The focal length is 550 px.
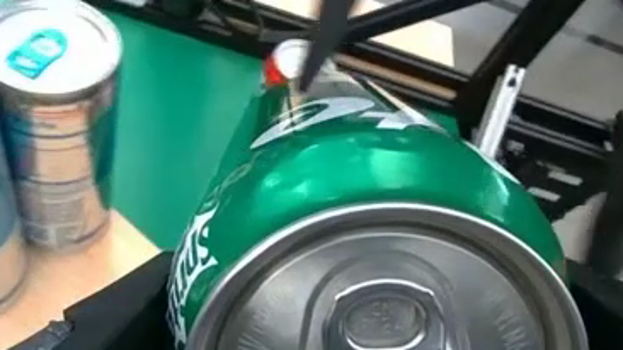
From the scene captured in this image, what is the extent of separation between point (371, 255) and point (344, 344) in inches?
0.48

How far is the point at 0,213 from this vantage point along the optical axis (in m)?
0.212

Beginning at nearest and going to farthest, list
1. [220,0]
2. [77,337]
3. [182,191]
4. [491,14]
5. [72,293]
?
[77,337]
[72,293]
[182,191]
[220,0]
[491,14]

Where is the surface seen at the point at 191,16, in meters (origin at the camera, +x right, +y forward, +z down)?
(-0.134, 0.613, -0.176)

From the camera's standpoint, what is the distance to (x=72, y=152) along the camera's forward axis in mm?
226

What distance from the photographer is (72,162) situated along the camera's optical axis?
23.2cm

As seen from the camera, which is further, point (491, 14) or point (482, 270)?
point (491, 14)

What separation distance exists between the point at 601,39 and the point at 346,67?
7.752 ft

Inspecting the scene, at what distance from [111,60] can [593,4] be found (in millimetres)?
3013

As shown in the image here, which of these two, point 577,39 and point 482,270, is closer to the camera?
point 482,270

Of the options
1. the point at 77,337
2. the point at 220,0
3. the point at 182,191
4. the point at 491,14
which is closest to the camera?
the point at 77,337

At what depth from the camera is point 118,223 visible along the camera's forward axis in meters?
0.316

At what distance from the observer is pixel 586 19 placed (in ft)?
8.635

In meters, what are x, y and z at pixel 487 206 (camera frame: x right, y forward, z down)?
(0.022, 0.071, 0.004)

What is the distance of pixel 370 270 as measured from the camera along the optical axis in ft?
0.232

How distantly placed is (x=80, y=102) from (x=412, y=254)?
0.560 ft

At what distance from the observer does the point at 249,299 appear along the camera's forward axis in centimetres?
7.1

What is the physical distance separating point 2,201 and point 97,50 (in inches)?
2.74

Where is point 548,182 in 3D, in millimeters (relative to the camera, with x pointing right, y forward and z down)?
(314, 737, 11)

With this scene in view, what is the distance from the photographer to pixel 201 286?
74 millimetres

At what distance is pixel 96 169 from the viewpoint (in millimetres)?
250

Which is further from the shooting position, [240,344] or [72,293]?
[72,293]
